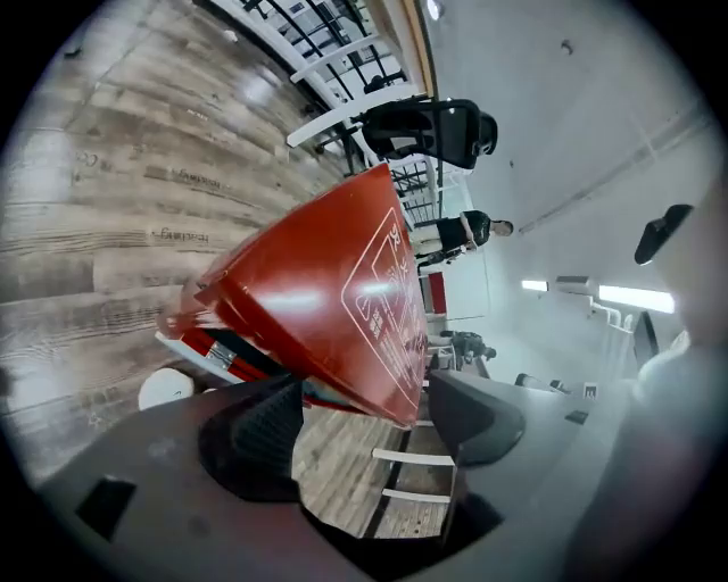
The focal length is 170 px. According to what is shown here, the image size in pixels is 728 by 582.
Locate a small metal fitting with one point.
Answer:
[218,356]

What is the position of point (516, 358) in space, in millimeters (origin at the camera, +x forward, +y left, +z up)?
(2844, -3223, -1500)

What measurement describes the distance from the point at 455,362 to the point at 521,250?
419.6cm

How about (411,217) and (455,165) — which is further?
(411,217)

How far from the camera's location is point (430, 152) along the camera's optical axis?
37.35 inches

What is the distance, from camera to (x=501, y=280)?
171.08 inches

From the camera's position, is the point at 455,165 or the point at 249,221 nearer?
the point at 249,221

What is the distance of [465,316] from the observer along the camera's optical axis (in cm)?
471.7

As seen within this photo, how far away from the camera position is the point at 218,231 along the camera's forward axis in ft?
1.407

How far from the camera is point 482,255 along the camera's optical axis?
4.514 meters

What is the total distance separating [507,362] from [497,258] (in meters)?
3.016

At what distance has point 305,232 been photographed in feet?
0.242

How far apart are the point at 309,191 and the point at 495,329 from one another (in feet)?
19.019

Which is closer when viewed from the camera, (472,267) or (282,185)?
(282,185)

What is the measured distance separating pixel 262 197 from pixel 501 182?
611.0 cm

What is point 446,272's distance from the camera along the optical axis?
4.913 metres

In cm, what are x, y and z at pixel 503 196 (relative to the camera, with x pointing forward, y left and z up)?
(386.5, -397.9, 272.9)

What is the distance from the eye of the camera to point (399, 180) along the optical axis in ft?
8.519
